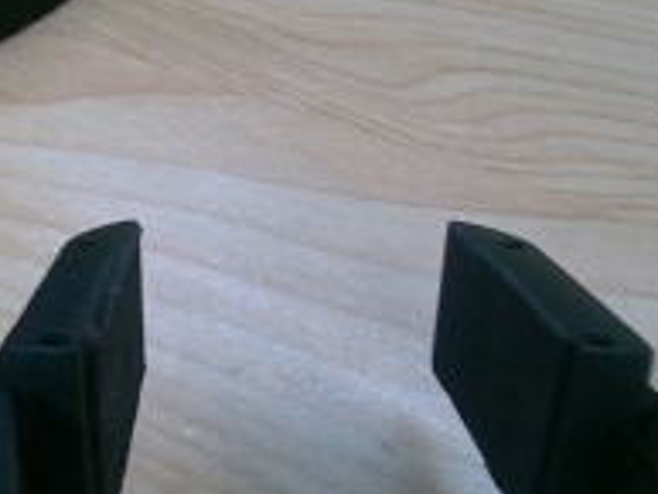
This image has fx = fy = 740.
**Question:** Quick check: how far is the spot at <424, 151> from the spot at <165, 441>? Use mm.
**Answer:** Roughly 79 millimeters.

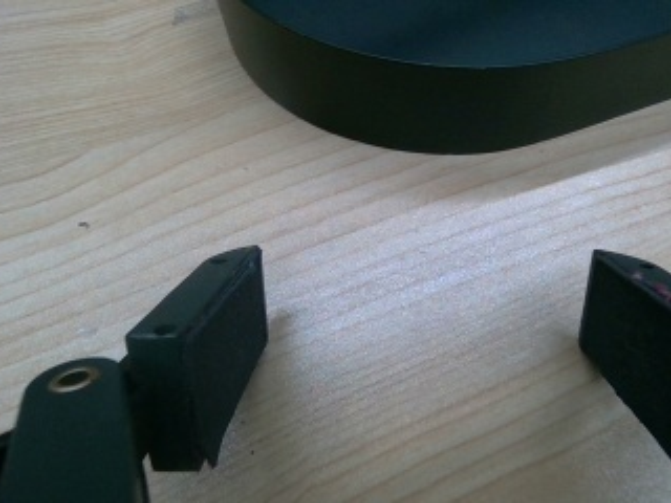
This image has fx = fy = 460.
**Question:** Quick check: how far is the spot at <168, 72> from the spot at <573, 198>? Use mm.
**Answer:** Roughly 136 millimeters.

